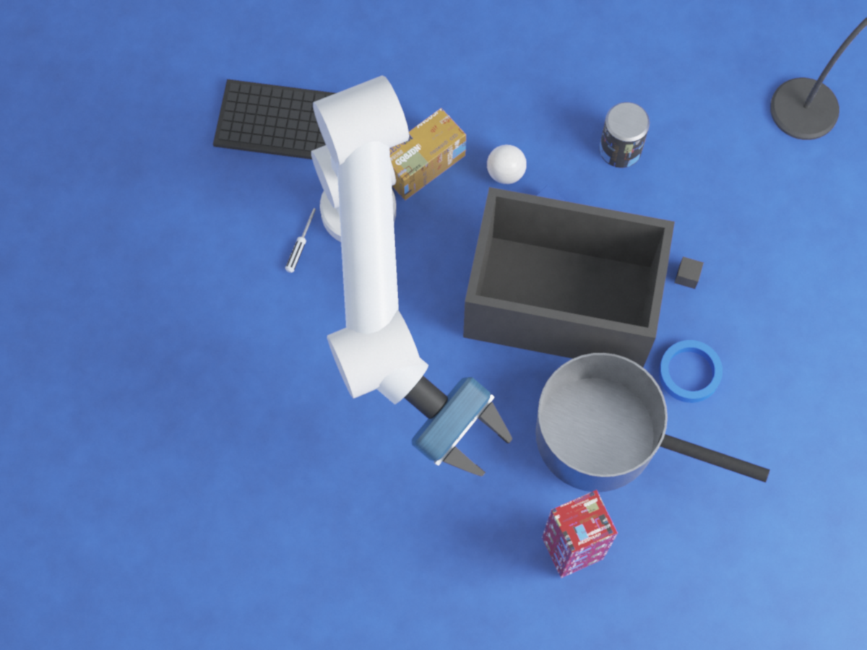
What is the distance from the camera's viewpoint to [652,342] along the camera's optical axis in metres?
2.286

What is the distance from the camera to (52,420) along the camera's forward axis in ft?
7.868

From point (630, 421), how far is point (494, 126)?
22.79 inches

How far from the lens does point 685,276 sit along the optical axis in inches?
96.12

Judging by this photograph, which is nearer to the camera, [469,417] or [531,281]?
[469,417]

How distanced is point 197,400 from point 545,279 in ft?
2.013

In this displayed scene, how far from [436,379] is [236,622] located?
0.504 metres

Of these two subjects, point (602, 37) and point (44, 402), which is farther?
point (602, 37)

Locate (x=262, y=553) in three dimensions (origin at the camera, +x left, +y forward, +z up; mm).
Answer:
(270, 2323, -361)

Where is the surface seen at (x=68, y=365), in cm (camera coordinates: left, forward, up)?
(60.3, 243.1, -6.6)

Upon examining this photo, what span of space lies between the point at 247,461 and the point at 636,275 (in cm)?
71.9

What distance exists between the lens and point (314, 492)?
2356 mm

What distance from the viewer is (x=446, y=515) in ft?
7.688

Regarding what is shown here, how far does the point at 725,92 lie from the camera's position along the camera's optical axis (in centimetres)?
259.9

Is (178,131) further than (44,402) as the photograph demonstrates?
Yes

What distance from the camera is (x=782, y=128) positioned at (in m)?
2.560

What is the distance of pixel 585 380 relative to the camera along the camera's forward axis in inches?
95.06

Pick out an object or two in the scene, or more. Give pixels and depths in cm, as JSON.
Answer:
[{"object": "screwdriver", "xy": [298, 248], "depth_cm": 248.3}, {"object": "ball", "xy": [506, 164], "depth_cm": 248.3}]
